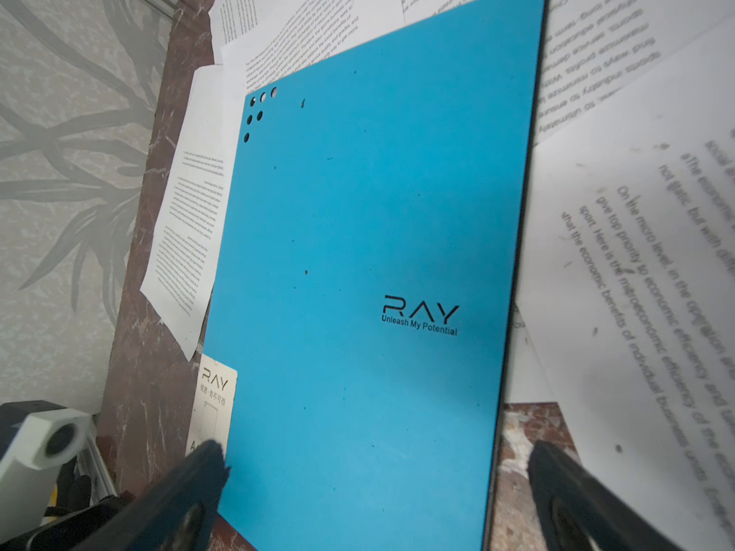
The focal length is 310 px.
(1) Looking at the image, does the sheet at column 180, row 272 sit to the right of the end effector? Write 1 for yes and 0 for no.
Solution: 0
(2) Along the gripper's pointing direction, would the folder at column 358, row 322 lie beyond a 15 cm advance? Write 1 for yes and 0 for no.
Solution: 0
(3) Lateral offset, tool tip to the folder?
Solution: 0.6 cm left, approximately.
(4) Along the approach axis only, how far from the fingertips to the sheet at column 180, row 272?
Solution: About 26.8 cm, forward only.
